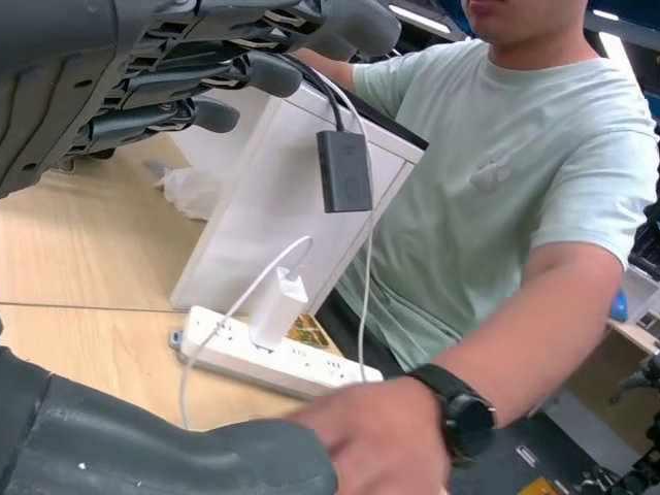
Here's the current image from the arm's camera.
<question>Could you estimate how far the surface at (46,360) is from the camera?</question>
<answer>0.317 meters</answer>
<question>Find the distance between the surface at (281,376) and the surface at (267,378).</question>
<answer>0.014 meters</answer>
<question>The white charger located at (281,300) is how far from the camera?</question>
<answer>0.449 meters</answer>
